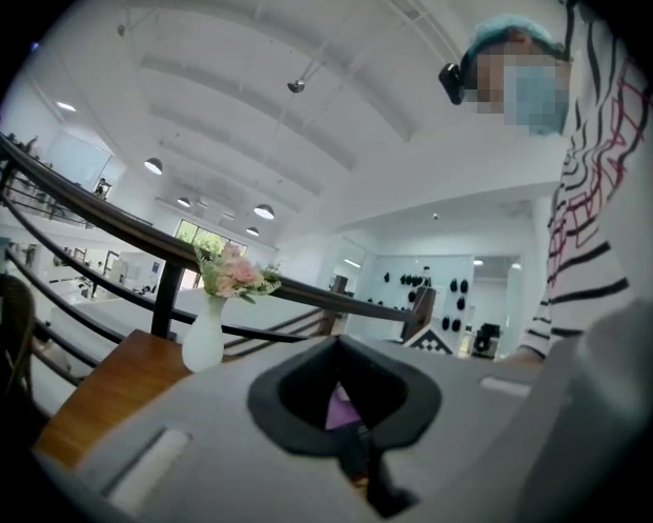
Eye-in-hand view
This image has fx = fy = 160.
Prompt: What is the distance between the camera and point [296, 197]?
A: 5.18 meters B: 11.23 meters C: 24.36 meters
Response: A

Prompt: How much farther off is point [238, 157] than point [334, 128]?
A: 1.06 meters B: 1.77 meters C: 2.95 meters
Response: A

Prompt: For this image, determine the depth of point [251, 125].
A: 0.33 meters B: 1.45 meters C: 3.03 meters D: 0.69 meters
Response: C

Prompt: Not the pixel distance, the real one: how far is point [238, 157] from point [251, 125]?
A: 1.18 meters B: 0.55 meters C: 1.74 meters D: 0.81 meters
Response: A

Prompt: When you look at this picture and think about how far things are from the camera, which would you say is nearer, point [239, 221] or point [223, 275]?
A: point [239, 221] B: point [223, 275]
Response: B

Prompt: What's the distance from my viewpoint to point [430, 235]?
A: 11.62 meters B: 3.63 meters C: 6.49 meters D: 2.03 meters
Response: B

